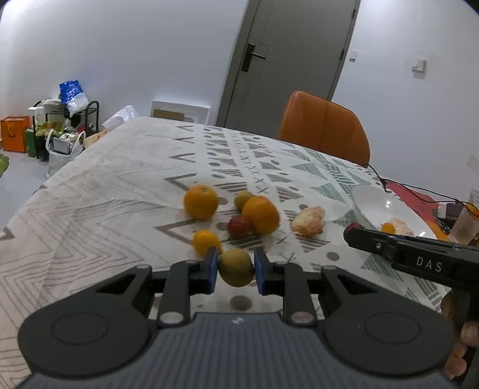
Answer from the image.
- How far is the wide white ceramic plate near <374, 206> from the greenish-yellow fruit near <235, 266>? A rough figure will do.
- 354 mm
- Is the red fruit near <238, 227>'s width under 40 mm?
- Yes
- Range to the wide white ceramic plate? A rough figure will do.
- 365 mm
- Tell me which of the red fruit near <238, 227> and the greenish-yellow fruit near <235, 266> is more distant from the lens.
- The red fruit
